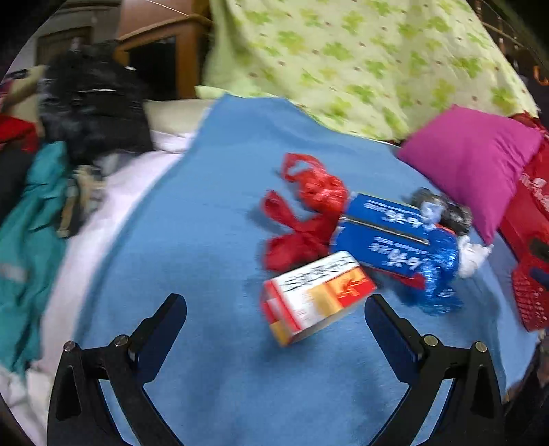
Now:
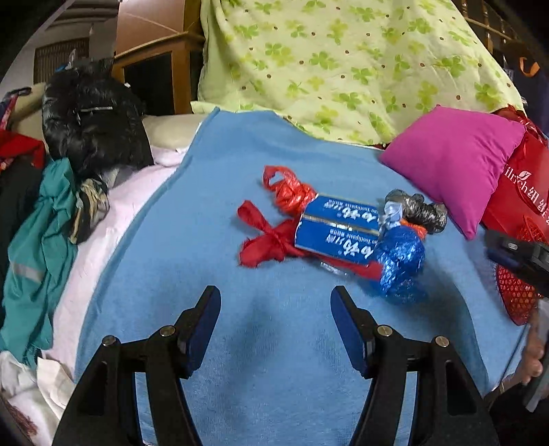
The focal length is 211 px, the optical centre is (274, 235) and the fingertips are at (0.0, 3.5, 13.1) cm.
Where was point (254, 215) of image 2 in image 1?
[281, 210]
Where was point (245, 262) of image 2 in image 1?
[274, 266]
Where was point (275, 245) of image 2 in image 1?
[306, 246]
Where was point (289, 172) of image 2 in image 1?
[315, 161]
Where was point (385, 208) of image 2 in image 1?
[422, 209]
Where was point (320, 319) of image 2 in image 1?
[354, 330]
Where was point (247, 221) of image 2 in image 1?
[274, 216]
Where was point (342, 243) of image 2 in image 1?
[388, 252]
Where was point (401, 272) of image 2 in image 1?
[442, 281]
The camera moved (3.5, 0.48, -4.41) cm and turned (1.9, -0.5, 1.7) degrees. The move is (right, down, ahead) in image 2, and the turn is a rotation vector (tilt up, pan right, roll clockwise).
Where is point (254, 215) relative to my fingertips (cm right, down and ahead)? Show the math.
Same point in image 1: (281, 210)
Lens distortion: small
Corrected for the turn = (281, 210) rotated by (-1.9, 0.5, -1.7) degrees = (282, 217)
Parallax in x = 282 − 254 = 28 px
Pixels from centre = 282 − 274 = 8 px
Depth = (focal length × move right − pixels from centre × move ahead) / parallax = (211 × 3.5 − 8 × (-4.41)) / 28 = (738.5 − (-35.28)) / 28 = 773.78 / 28 = 27.6 cm
Right of the camera = (x − centre x) × depth / focal length = (254 − 274) × 27.6 / 211 = -2.6 cm
Down from the camera = (y − centre y) × depth / focal length = (215 − 235) × 27.6 / 211 = -2.6 cm
Offset = (right, down, depth) − fingertips = (-2.6, -2.6, 27.6) − (0.0, 3.5, 13.1) = (-2.6, -6.1, 14.5) cm
Is that point where the fingertips would close? no
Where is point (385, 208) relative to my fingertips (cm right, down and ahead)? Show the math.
Same point in image 1: (422, 209)
Lens distortion: too large to triangulate
Depth by eye ≈ 26.0 cm
Right of the camera ≈ 15.4 cm
Down from the camera ≈ -3.8 cm
Offset = (right, down, depth) − fingertips = (15.4, -3.8, 26.0) − (0.0, 3.5, 13.1) = (15.4, -7.3, 12.9) cm
Is that point where the fingertips would close? no
